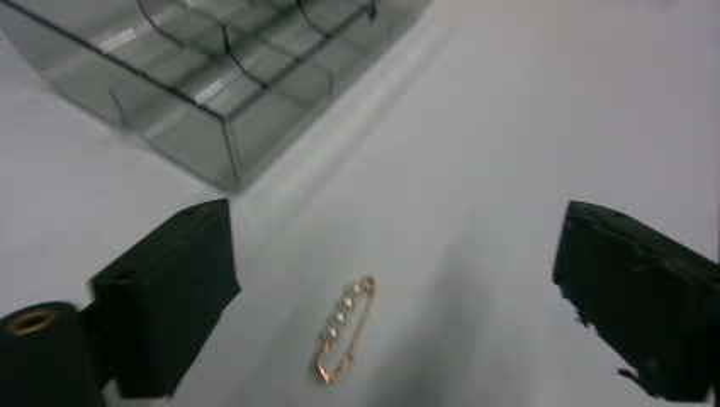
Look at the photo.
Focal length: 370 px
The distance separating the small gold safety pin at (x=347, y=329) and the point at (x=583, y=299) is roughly 0.072 m.
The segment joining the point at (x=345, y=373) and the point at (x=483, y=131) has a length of 0.135 m.
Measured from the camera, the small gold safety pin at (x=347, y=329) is 0.125 m away.
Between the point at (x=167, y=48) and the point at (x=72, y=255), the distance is 0.119 m.
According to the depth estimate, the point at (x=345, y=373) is 0.117 m from the camera.
